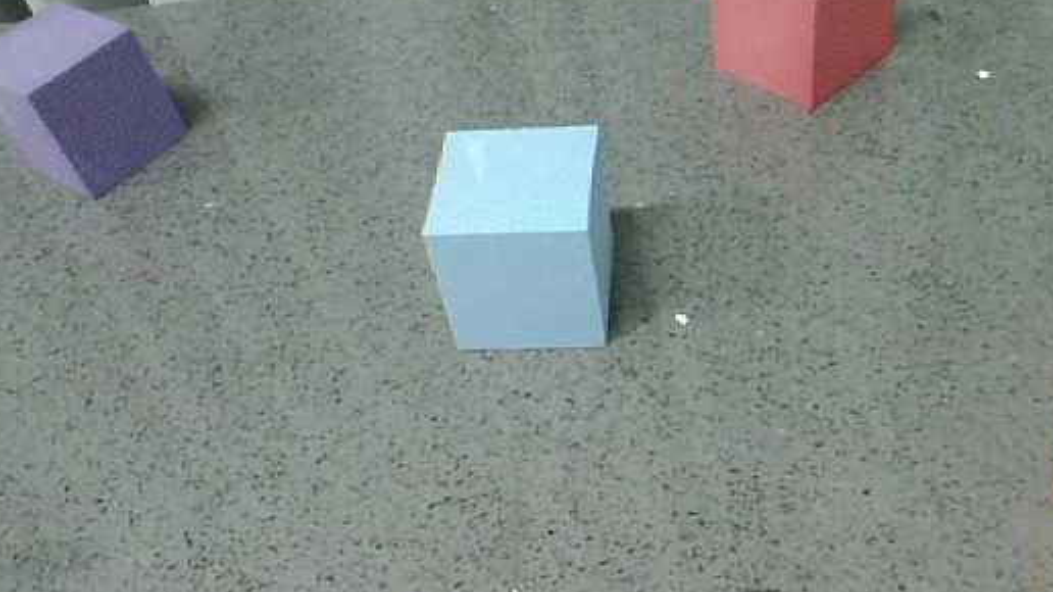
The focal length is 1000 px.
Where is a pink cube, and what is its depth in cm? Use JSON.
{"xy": [805, 9], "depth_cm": 43.9}
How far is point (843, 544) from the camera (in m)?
0.329
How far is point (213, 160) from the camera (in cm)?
50.3
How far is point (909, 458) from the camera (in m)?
0.347
